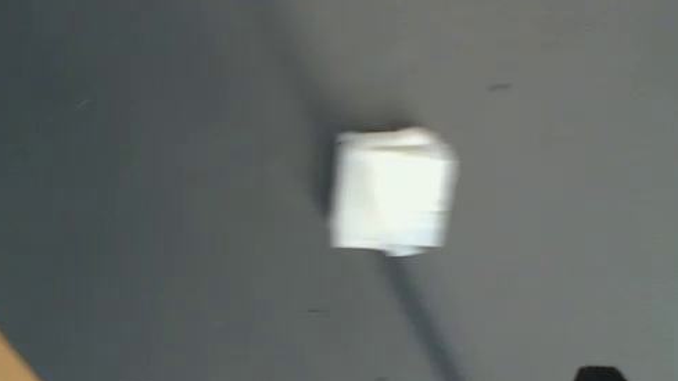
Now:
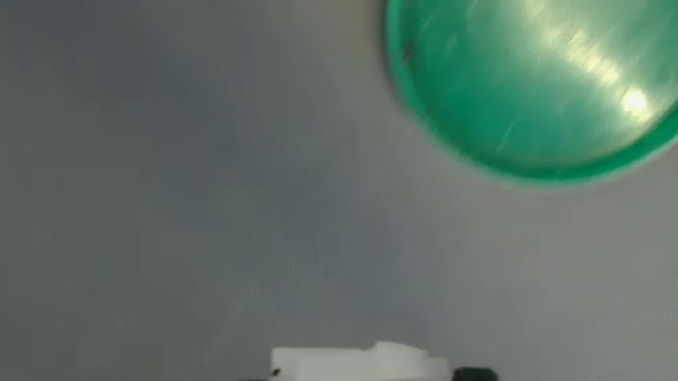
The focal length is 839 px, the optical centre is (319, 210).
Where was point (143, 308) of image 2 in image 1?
out of view
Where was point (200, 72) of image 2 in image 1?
out of view
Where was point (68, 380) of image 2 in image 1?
[505, 14]
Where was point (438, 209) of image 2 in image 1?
out of view
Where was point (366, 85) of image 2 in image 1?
out of view
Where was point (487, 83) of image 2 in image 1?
out of view
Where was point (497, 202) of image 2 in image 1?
out of view
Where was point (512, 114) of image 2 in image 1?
out of view
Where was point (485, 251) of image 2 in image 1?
out of view
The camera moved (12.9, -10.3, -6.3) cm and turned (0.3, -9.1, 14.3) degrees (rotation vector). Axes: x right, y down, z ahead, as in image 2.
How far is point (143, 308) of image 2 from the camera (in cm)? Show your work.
Same point in image 1: out of view, so can't triangulate
Depth by eye ≈ 23.3 cm
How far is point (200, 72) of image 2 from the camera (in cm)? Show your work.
Same point in image 1: out of view, so can't triangulate
Depth by eye ≈ 20.7 cm
